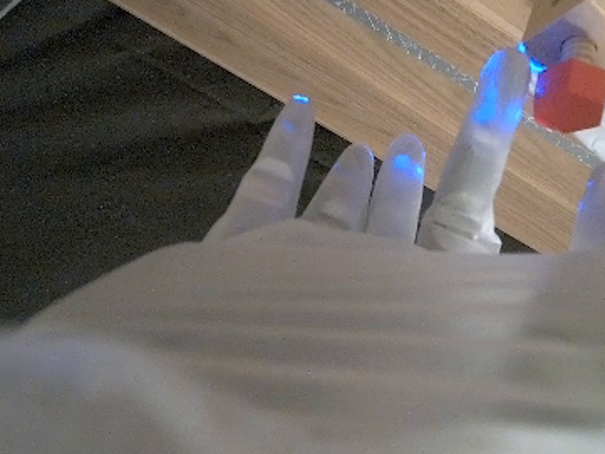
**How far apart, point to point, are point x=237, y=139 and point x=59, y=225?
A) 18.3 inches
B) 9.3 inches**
B) 9.3 inches

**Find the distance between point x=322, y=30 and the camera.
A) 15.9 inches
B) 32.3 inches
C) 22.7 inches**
A) 15.9 inches

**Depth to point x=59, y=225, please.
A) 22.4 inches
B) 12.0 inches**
A) 22.4 inches

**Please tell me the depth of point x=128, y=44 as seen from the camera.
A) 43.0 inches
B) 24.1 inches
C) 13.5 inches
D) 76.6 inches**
B) 24.1 inches

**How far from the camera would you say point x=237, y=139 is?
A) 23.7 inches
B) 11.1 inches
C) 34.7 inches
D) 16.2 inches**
A) 23.7 inches

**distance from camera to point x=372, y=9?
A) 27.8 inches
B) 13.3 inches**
B) 13.3 inches

